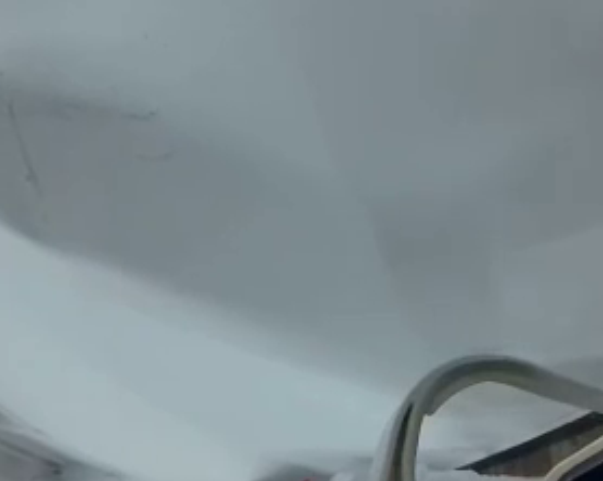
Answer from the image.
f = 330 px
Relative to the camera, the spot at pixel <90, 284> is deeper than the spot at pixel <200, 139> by 14 centimeters.
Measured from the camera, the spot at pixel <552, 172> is 19 centimeters away.
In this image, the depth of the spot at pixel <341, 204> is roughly 25 centimeters.
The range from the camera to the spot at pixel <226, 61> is 21 centimeters.
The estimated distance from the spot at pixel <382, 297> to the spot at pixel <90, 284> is 35 centimeters.
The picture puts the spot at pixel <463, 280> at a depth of 27 centimeters.
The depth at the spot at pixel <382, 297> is 31 centimeters.
